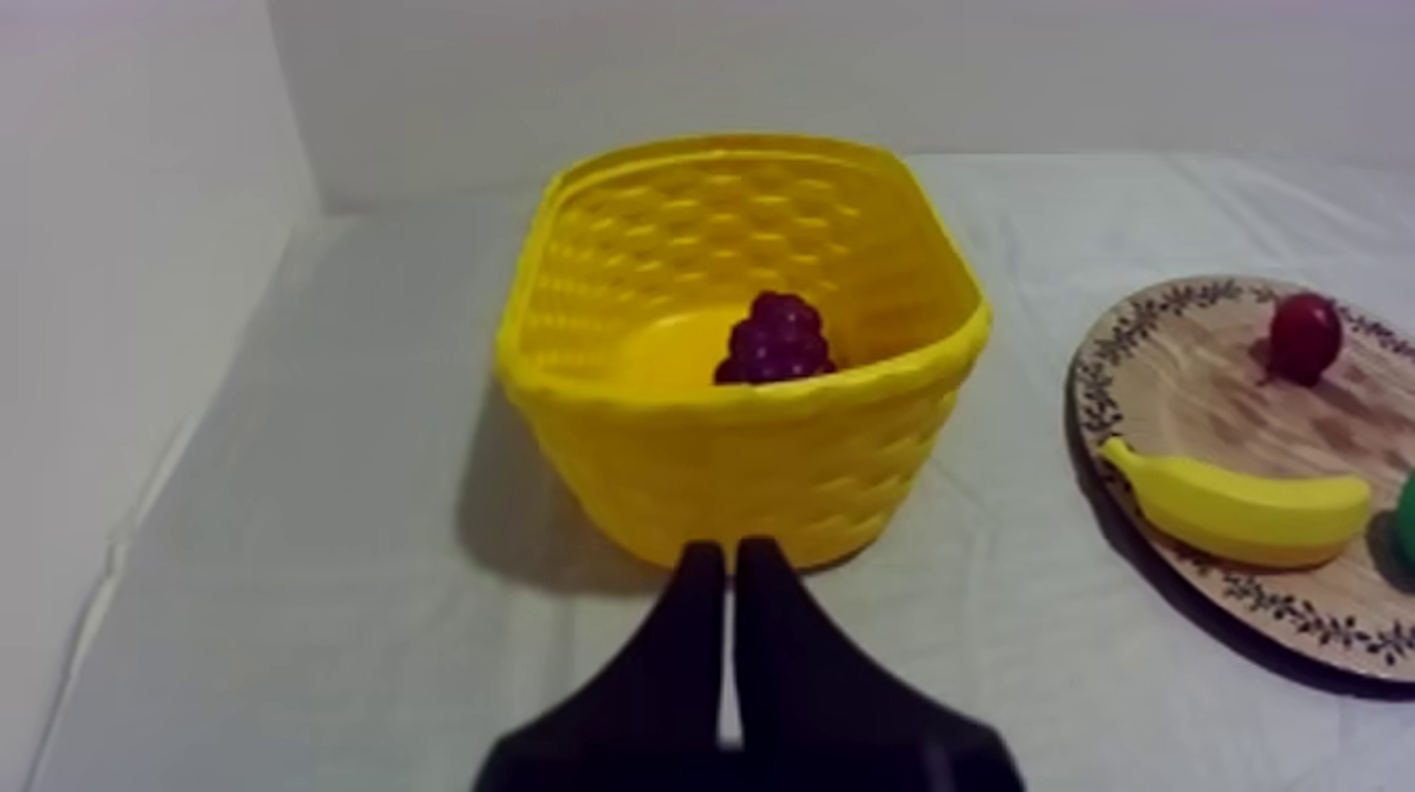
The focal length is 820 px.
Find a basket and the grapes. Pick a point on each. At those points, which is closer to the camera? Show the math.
Basket: pixel (740, 453), depth ≈ 28.5 cm
Grapes: pixel (773, 338), depth ≈ 38.1 cm
Depths: 28.5 < 38.1
Closer: basket
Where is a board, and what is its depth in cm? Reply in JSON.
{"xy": [1180, 359], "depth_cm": 43.3}
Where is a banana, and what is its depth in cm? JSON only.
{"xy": [1232, 506], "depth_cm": 29.7}
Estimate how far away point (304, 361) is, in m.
0.515
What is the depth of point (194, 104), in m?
0.473
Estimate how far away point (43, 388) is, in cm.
32.8
